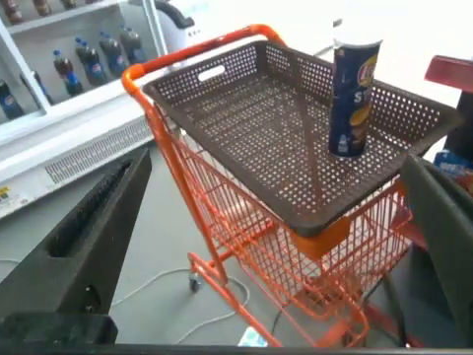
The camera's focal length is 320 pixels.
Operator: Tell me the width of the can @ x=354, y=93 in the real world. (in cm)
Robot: 5.5 centimetres
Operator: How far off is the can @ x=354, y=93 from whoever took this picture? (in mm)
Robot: 478 millimetres, roughly.
